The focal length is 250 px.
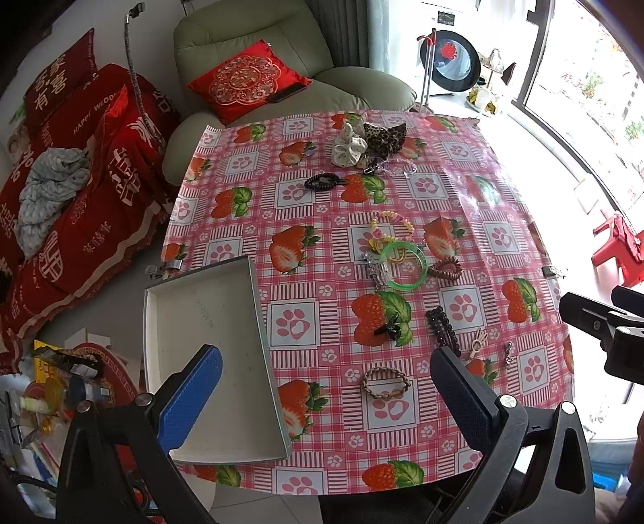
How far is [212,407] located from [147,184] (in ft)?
3.090

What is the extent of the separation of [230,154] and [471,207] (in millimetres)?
555

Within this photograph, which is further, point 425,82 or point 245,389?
point 425,82

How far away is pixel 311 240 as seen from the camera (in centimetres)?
40.2

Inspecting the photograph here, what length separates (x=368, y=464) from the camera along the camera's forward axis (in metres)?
0.259

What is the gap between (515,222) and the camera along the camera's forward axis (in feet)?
1.280

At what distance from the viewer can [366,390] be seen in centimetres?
29.8

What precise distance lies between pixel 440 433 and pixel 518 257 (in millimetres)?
334

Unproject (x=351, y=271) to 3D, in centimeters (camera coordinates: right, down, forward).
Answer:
(4.1, -0.5, 37.6)

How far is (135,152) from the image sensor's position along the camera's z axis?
2.161 feet

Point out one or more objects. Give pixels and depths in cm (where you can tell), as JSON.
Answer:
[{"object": "dark hair tie", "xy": [322, 181]}, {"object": "braided bracelet", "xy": [385, 383]}, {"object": "black beaded clip", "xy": [443, 329], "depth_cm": 32.0}, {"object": "red cushion", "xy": [248, 81], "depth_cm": 77.1}, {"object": "red-covered sofa", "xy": [73, 169]}, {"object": "strawberry-print tablecloth", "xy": [475, 202], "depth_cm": 41.4}]

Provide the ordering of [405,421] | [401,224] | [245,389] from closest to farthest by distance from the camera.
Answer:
1. [405,421]
2. [245,389]
3. [401,224]

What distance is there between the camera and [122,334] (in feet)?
3.029

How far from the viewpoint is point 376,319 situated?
0.342m

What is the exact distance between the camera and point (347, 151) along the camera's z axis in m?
0.445

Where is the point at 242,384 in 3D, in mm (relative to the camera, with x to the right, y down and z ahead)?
(-116, 153, 314)

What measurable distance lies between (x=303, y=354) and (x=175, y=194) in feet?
3.105

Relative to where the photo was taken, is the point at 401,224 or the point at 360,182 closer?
the point at 401,224
